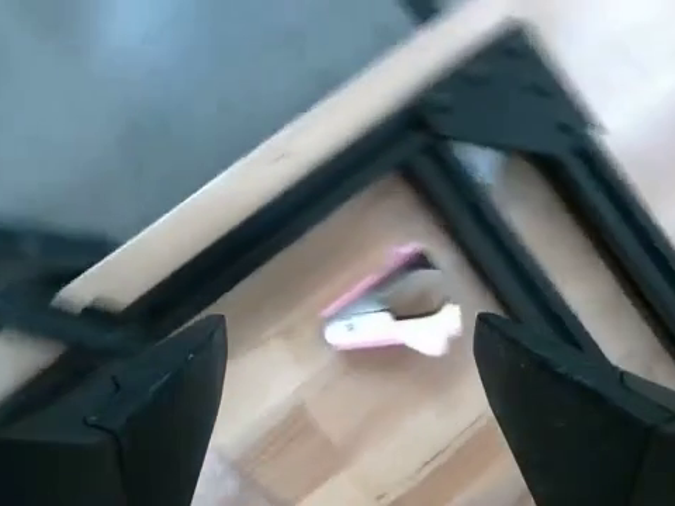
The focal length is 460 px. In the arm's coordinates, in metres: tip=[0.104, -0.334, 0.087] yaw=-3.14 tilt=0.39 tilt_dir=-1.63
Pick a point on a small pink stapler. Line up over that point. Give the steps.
Small pink stapler: pixel (391, 312)
Spot straight below the gripper: (333, 299)
Gap right in the picture ≈ 0.025 m
Gap up in the picture ≈ -0.005 m
Picture right, in the arm's axes = (cos(yaw), sin(yaw)) = (cos(-3.14), sin(-3.14)) = (-1.000, -0.002)
Picture up, in the arm's axes = (-sin(yaw), cos(yaw)) = (0.002, -1.000)
Move = gap right · picture right + gap up · picture up = 0.025 · (-1.000, -0.002) + (-0.005) · (0.002, -1.000) = (-0.025, 0.005) m
New position = tip + move = (0.104, -0.334) + (-0.025, 0.005) = (0.079, -0.329) m
Distance to move = √((-0.025)² + 0.005²) = 0.025 m
Already lined up (within 0.02 m)? 0.025 ≥ 0.02, so no
